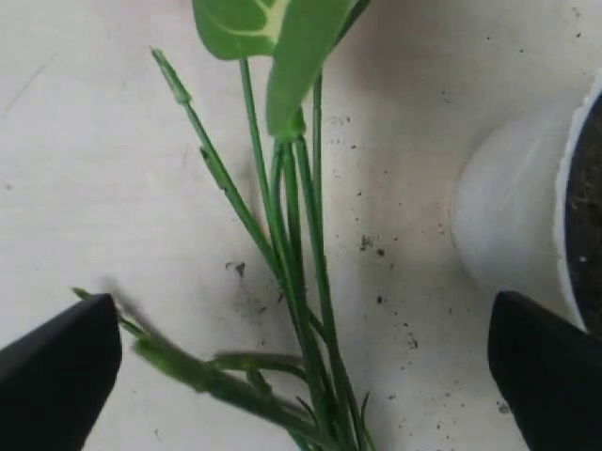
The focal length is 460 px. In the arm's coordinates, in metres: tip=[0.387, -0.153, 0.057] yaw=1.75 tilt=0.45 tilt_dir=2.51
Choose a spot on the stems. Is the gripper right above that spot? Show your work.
Stems: pixel (296, 236)
Going straight down, the gripper lands at: (250, 278)
Error right in the image ≈ 0.017 m
Error up in the image ≈ 0.016 m
Image right, in the arm's axes = (cos(yaw), sin(yaw)) = (cos(1.75), sin(1.75)) = (-0.178, 0.984)
Image up, in the arm's axes = (-sin(yaw), cos(yaw)) = (-0.984, -0.178)
Move = error right × image right + error up × image up = 0.017 × (-0.178, 0.984) + 0.016 × (-0.984, -0.178) = (-0.019, 0.014) m
Goal = tip + move = (0.387, -0.153) + (-0.019, 0.014) = (0.368, -0.139) m
Distance to move = √((-0.019)² + 0.014²) = 0.024 m
Lined up (within 0.02 m)? 0.024 ≥ 0.02, so no
